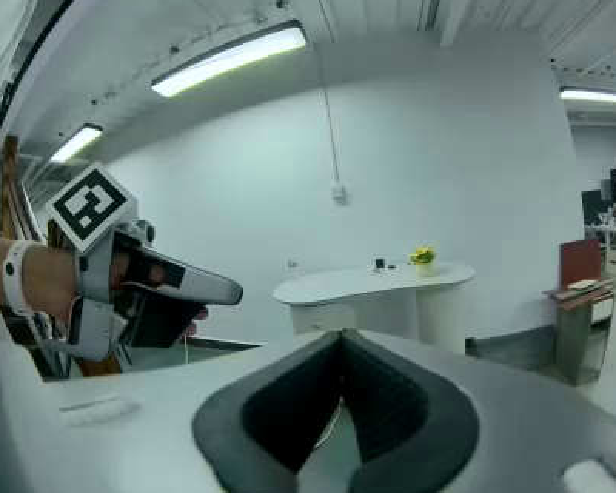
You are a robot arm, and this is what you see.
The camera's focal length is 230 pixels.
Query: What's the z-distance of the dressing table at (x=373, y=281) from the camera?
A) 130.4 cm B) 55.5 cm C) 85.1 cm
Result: A
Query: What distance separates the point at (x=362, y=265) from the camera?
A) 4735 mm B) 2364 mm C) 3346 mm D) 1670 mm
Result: D
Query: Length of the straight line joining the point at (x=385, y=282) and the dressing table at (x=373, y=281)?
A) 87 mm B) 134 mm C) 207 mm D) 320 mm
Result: A
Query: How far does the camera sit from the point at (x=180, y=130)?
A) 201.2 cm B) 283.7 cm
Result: A
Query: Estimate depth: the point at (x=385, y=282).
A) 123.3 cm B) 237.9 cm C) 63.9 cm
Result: A
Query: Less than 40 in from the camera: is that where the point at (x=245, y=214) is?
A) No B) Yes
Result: A
